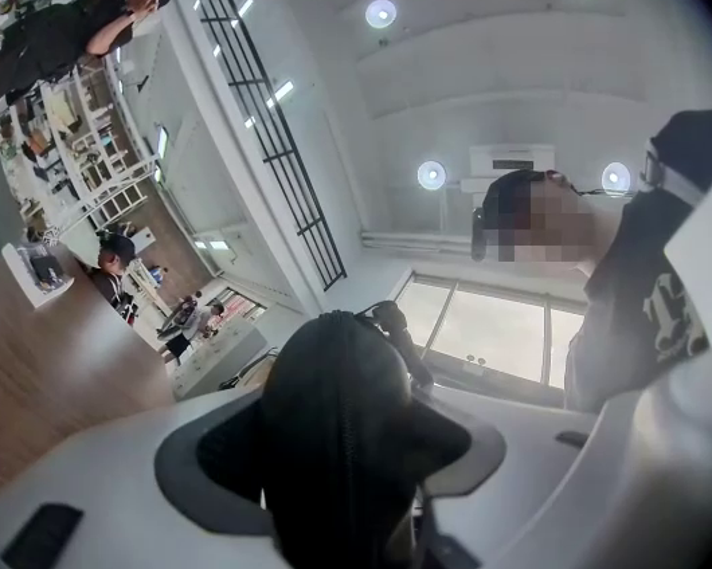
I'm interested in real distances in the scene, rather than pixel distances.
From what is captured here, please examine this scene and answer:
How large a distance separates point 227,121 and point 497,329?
4813 millimetres

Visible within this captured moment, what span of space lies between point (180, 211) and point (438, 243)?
7.847 m

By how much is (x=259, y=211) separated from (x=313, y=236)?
4.088 feet

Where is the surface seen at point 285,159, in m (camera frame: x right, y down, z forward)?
(-1.118, -2.085, 2.891)

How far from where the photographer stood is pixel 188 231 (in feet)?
18.252

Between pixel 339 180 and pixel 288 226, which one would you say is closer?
pixel 288 226

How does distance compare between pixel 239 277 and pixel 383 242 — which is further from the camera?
pixel 239 277

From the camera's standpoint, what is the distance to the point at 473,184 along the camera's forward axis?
10.457 feet

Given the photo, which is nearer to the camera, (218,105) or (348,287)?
(218,105)

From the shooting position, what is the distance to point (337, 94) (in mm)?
3356

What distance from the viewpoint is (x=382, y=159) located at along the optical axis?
449.8 centimetres

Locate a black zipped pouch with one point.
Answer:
(336, 452)

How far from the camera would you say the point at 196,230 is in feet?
17.876

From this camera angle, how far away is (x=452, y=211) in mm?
3881

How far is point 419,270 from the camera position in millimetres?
4213

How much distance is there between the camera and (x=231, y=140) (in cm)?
201.0

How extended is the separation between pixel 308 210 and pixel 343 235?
113.7 centimetres

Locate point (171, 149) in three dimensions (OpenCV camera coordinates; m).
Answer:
(-4.058, -3.093, 2.946)
